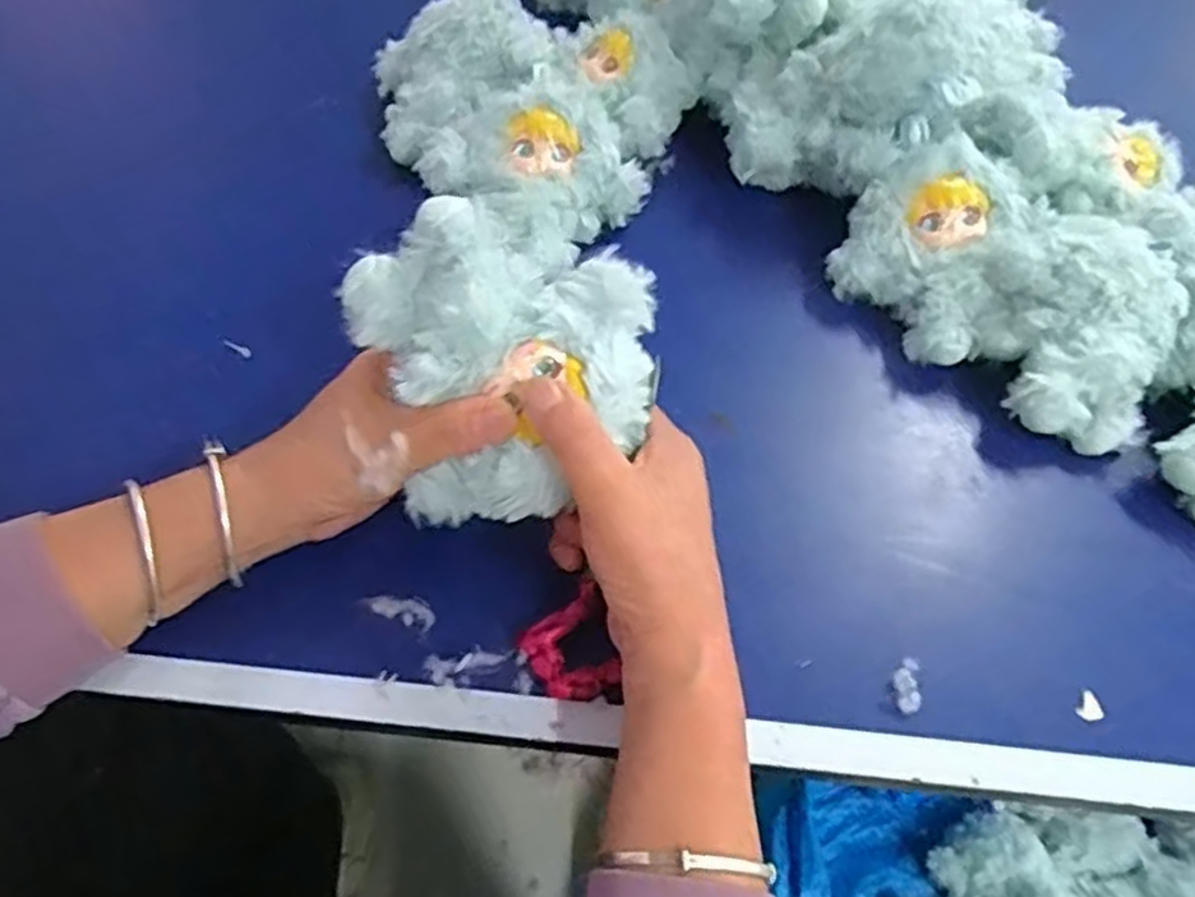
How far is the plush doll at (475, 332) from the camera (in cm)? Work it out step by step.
Edge pixels: (461, 196), (461, 525)
True span ≈ 14.0 cm
Apparent span = 525 - 196 = 329 px
Focal length ≈ 850 px
Depth = focal length * true span / apparent span = 850 * 14.0 / 329 = 36.2 cm
